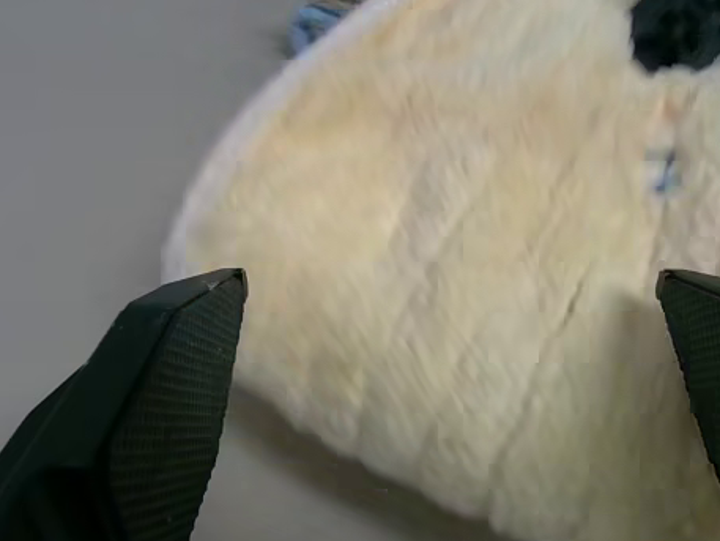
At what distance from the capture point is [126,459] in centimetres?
6.5

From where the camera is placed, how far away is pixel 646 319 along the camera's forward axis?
0.101 m

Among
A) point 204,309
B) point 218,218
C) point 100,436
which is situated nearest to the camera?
point 100,436

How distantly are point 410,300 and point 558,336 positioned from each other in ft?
0.085

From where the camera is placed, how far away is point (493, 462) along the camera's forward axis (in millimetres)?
100

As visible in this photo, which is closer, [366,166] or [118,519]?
[118,519]

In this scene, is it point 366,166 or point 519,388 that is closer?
point 519,388

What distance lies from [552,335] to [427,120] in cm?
5.3

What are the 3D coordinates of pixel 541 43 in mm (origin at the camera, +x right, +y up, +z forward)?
(43, 54, 142)

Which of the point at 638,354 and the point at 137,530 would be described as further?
the point at 638,354

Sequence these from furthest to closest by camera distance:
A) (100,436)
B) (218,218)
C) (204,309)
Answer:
(218,218) → (204,309) → (100,436)

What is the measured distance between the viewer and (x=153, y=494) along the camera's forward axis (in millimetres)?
70

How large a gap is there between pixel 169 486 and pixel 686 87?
0.129 metres

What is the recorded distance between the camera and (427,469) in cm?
10.6

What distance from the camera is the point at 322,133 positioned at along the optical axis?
12.9 cm

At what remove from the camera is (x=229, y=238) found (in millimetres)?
111

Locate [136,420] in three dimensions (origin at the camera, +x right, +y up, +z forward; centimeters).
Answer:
(-2.3, -1.6, 6.7)

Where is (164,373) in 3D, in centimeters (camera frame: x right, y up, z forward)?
(-2.2, -1.2, 7.3)

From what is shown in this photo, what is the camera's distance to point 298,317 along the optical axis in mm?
112

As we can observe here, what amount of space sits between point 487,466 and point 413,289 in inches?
1.24

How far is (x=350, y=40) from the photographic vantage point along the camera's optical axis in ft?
0.449

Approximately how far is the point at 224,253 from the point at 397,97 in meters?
0.052

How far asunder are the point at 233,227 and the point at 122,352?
4.3 cm
